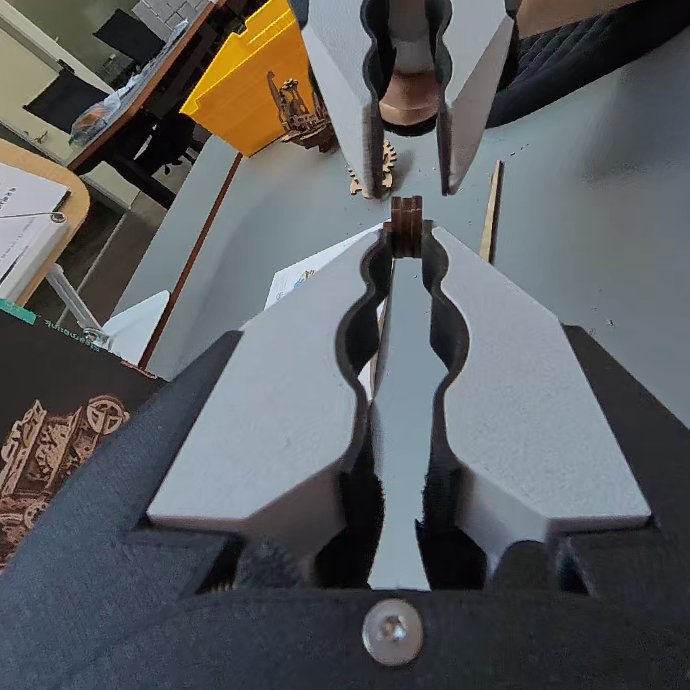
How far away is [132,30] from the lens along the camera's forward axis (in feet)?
12.149

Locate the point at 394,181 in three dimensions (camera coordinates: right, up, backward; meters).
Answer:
(0.043, 0.139, -0.412)

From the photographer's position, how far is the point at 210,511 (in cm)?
7.2

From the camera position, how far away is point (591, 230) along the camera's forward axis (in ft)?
0.825

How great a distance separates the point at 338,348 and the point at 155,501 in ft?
0.118

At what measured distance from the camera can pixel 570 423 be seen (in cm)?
7.5

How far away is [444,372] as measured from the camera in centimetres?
27.8

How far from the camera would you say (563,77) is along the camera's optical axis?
306 millimetres

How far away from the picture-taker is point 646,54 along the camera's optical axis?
0.923 ft

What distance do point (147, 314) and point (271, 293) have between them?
23.9cm

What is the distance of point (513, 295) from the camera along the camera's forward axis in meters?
0.100

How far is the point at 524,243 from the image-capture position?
0.280 m

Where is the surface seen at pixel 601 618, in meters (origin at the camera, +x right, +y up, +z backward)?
(0.026, -0.027, -0.052)

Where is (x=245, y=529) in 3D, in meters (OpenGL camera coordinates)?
(-0.012, -0.022, -0.069)
